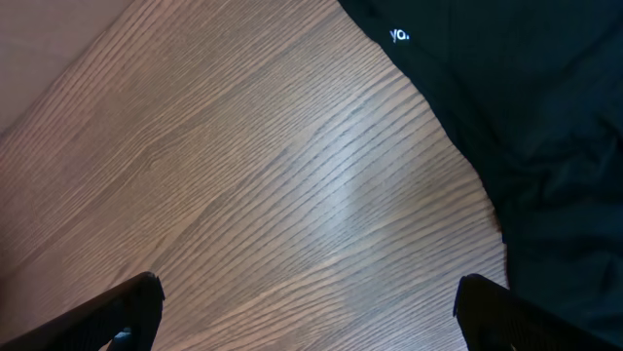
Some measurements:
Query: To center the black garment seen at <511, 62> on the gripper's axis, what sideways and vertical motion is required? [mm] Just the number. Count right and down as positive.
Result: (171, -47)
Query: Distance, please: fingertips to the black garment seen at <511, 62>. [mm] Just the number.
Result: 275
